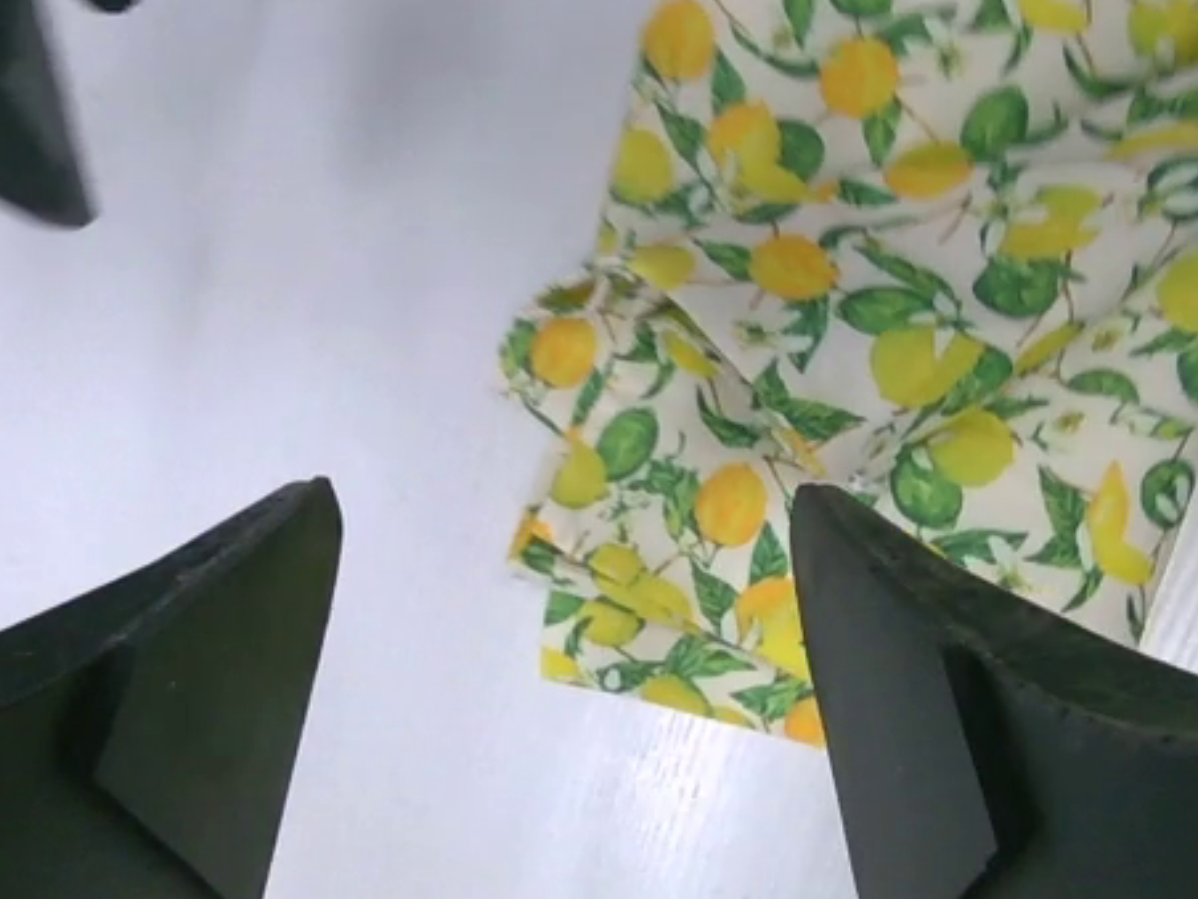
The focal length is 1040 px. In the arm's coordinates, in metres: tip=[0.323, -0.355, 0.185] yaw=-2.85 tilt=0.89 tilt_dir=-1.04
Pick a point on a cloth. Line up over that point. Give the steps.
Cloth: at (955, 189)
Going straight down, the gripper lands at: (740, 424)
Error right in the image ≈ 0.059 m
Error up in the image ≈ 0.063 m
Image right, in the arm's axes = (cos(yaw), sin(yaw)) = (cos(-2.85), sin(-2.85)) = (-0.958, -0.287)
Image up, in the arm's axes = (-sin(yaw), cos(yaw)) = (0.287, -0.958)
Move = error right * image right + error up * image up = 0.059 * (-0.958, -0.287) + 0.063 * (0.287, -0.958) = (-0.038, -0.077) m
Goal = tip + move = (0.323, -0.355) + (-0.038, -0.077) = (0.285, -0.432) m
Length of the move = sqrt((-0.038)^2 + (-0.077)^2) = 0.086 m
Lined up to begin with (within 0.02 m)? 0.086 >= 0.02, so no
